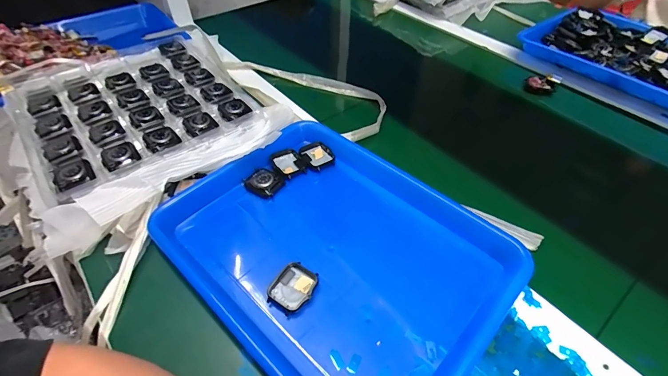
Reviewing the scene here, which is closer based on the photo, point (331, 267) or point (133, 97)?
point (331, 267)

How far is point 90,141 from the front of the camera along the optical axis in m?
0.45

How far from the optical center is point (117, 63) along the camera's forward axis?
0.58 meters

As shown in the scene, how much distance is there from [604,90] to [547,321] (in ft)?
1.46

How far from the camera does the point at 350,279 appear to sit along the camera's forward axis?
0.37 meters

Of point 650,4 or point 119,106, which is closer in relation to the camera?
point 119,106

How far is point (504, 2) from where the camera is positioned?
2.698 ft

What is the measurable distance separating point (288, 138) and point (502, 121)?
5.509 ft

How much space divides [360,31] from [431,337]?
3.002 ft

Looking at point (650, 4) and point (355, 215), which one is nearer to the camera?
point (355, 215)

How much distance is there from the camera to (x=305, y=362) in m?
0.31

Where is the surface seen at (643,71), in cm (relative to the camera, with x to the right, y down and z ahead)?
(48.1, -18.0, 55.1)

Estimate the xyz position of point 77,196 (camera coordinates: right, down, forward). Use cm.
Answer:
(-27.8, 0.9, 38.5)

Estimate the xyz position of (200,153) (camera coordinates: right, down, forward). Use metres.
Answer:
(-0.163, -0.042, 0.431)

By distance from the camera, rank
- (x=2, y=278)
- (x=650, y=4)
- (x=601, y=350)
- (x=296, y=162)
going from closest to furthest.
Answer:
(x=601, y=350), (x=296, y=162), (x=650, y=4), (x=2, y=278)

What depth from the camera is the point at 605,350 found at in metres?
0.31

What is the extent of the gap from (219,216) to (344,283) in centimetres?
16.7

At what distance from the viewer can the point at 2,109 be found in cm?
53.5

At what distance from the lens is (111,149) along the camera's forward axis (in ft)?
1.41

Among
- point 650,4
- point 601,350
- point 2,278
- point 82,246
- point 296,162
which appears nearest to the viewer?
point 601,350

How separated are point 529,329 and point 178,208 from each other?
379 millimetres

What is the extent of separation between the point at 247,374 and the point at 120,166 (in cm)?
27.2

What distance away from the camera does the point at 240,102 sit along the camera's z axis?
492mm
